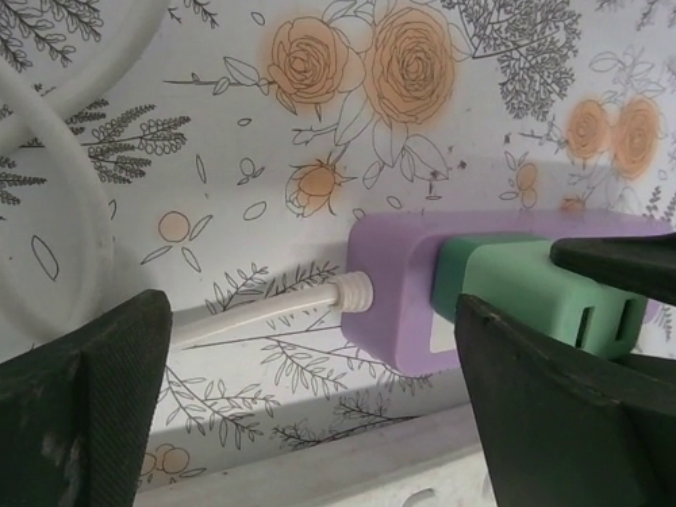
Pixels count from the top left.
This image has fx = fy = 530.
Query: I'm trying to figure out if pixel column 157, row 0 or the purple socket strip at pixel column 392, row 291 is closer to the camera. Which?
Result: Pixel column 157, row 0
Query: For this image, determine the depth of pixel column 556, row 348. Answer in cm.
Result: Approximately 10.2 cm
Query: how about pixel column 623, row 275, is it farther than 9 cm from the camera
Result: Yes
Query: Where along the depth axis is pixel column 134, row 218, counting from the camera? Answer in cm.
Result: Approximately 14.5 cm
Query: What is the distance between the camera and pixel column 576, row 490? Answer in cm.
Result: Approximately 8.2 cm
